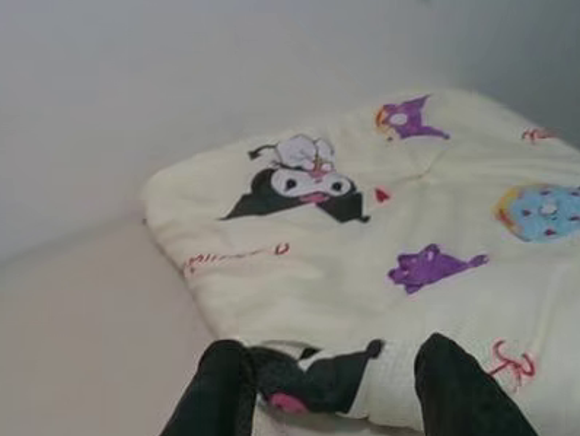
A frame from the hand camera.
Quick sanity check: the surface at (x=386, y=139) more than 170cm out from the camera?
No.
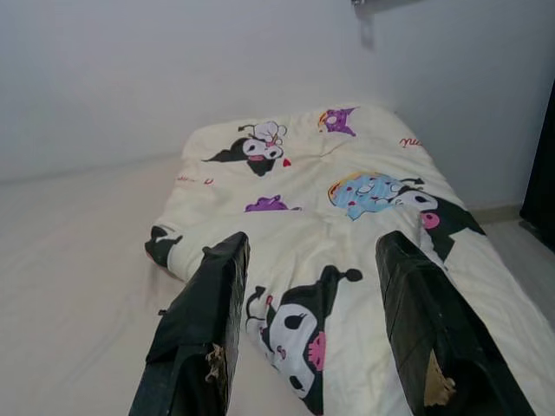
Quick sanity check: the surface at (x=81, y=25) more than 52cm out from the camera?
Yes.
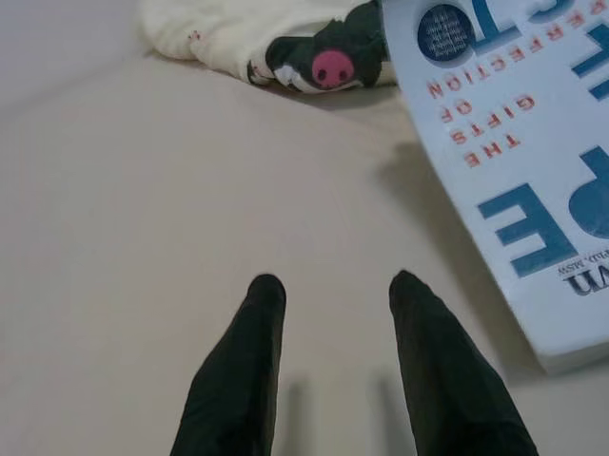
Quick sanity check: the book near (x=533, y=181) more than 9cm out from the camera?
Yes.
